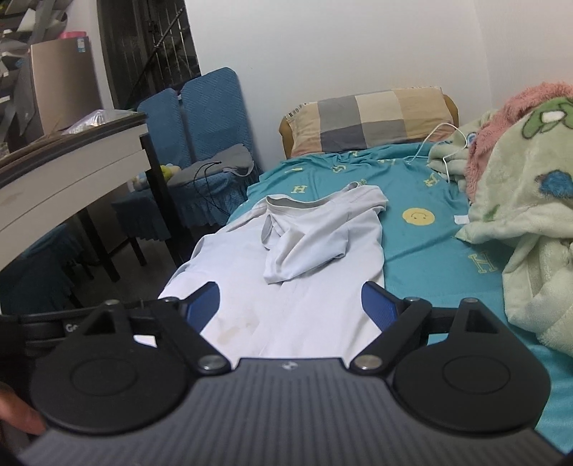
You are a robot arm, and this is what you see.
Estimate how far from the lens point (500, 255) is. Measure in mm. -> Somewhere near 344 mm.
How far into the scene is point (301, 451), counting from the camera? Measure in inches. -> Roughly 1.2 in from the viewpoint.
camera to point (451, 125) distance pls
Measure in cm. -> Roughly 89.2 cm.
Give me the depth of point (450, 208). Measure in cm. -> Its depth is about 51.4 cm.
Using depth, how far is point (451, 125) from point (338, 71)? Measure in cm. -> That's roughly 60.8 cm.
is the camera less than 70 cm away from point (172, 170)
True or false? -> False.
